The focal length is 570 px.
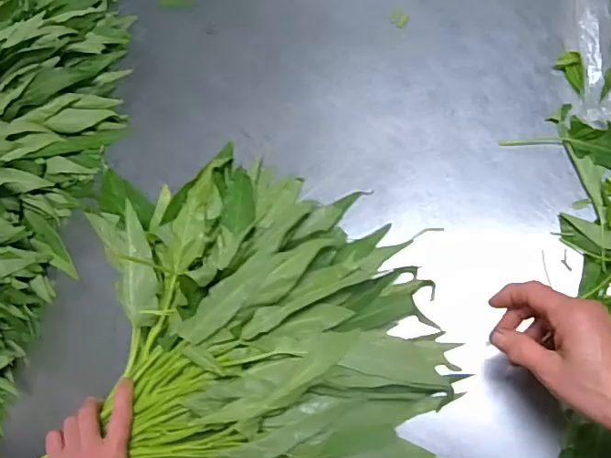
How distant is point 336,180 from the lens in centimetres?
57.8

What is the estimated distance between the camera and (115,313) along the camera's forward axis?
577mm

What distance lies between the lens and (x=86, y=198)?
2.067ft

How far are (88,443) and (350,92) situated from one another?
44.6 centimetres

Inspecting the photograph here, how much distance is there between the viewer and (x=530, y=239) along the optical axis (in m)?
0.520

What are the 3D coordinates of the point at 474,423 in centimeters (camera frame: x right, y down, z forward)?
(15.7, 18.2, 48.8)

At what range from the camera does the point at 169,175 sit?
2.008ft

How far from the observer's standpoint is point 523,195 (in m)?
0.539

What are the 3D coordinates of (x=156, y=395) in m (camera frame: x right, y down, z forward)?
(-0.136, 0.147, 0.480)

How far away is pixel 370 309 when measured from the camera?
50.7 centimetres

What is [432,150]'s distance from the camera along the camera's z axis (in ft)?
1.865

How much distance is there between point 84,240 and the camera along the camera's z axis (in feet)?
2.012

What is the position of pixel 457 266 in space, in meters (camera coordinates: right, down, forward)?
(0.144, 0.035, 0.522)
